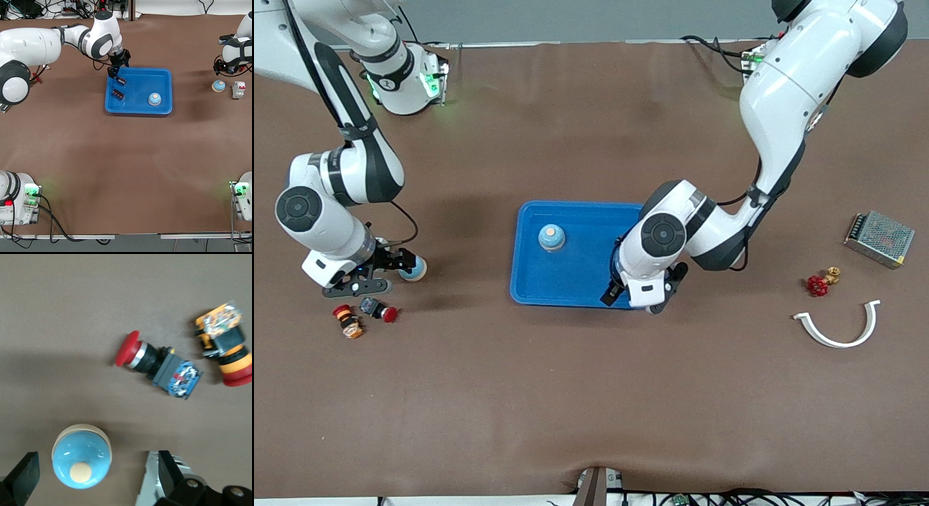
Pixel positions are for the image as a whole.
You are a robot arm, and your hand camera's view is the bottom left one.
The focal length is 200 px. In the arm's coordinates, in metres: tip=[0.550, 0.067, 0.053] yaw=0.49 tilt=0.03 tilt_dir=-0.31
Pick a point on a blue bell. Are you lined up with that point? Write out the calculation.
Blue bell: pixel (82, 462)
Spot straight below the gripper: (100, 431)
Gap right in the image ≈ -0.016 m
Gap up in the image ≈ -0.019 m
Image right, in the arm's axes = (cos(yaw), sin(yaw)) = (cos(0.49), sin(0.49)) = (0.882, 0.471)
Image up, in the arm's axes = (-sin(yaw), cos(yaw)) = (-0.471, 0.882)
Move = gap right × image right + gap up × image up = -0.016 × (0.882, 0.471) + (-0.019) × (-0.471, 0.882) = (-0.005, -0.024) m
New position = tip + move = (0.550, 0.067) + (-0.005, -0.024) = (0.545, 0.043) m
Length of the move = √((-0.005)² + (-0.024)²) = 0.025 m
Lined up (within 0.02 m)? 0.025 ≥ 0.02, so no
